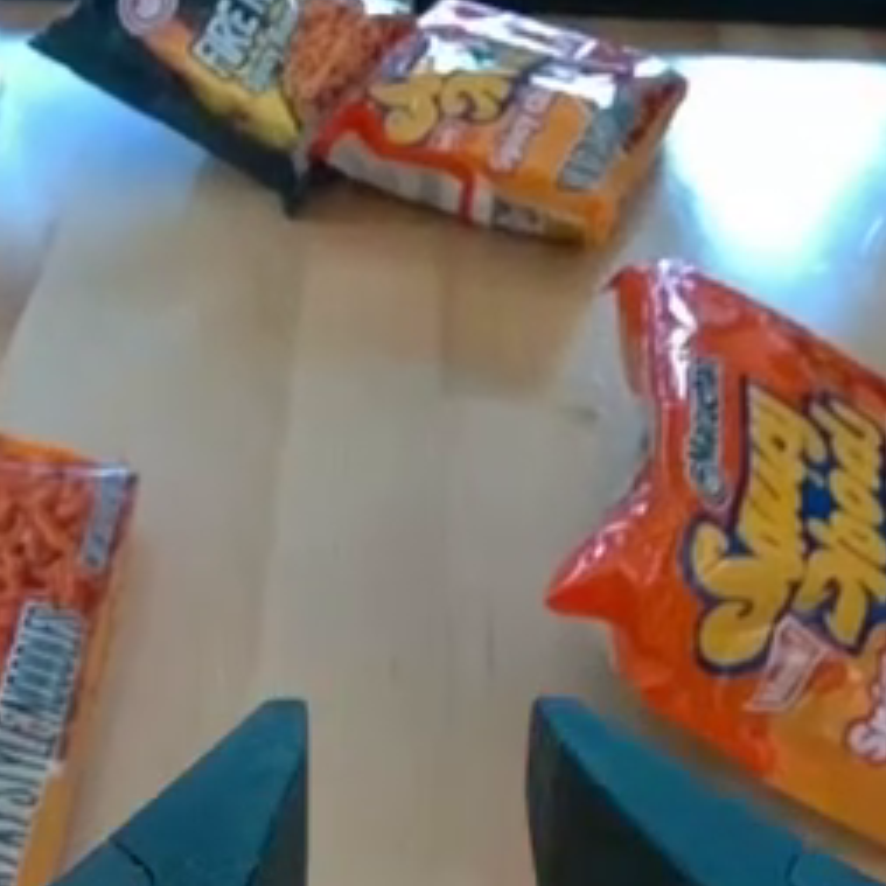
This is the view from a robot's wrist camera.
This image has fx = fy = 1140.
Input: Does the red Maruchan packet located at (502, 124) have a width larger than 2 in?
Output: yes
